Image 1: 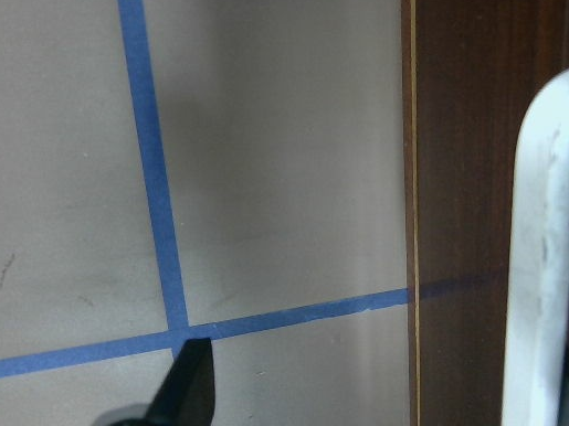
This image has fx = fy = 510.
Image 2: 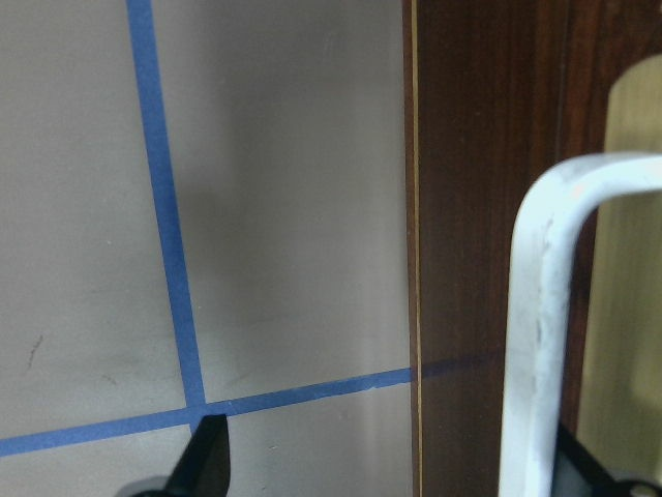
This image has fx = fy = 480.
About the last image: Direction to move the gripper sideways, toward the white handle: right.
